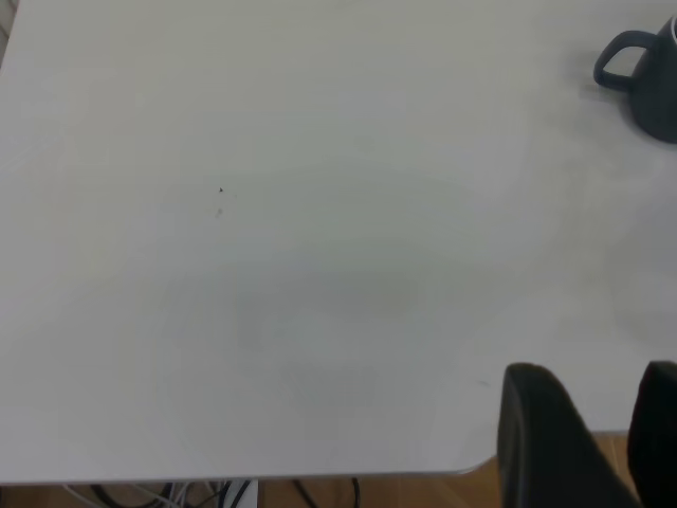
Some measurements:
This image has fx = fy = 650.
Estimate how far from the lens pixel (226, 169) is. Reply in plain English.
About 0.567 m.

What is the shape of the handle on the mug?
The handle is a rounded, curved loop.

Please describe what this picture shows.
The picture shows a mostly empty white tabletop with a dark blue-grey mug at the upper right, black gripper fingers at the lower right, and cables below the table's edge.

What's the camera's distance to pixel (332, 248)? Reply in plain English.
Depth: 0.531 m.

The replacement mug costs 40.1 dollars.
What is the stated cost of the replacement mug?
40.1 dollars

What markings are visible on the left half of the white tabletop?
A few tiny dark specks

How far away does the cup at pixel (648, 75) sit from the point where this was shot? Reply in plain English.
0.527 m from the camera.

